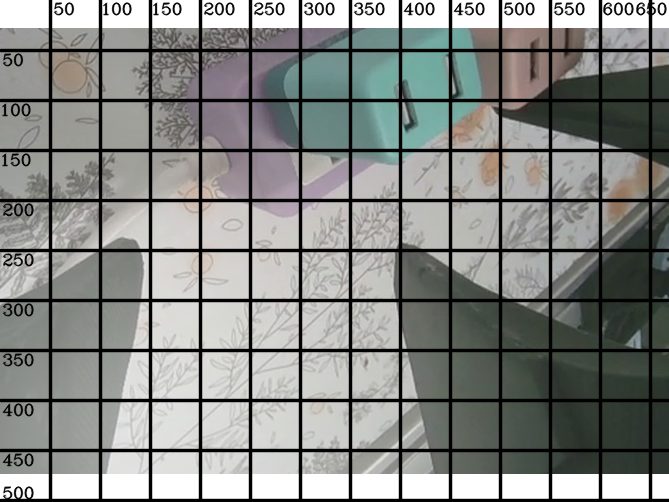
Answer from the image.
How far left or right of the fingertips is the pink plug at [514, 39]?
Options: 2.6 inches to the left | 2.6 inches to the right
2.6 inches to the right
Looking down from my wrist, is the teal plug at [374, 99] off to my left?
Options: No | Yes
No
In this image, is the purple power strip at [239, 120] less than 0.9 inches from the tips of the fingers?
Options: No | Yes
No
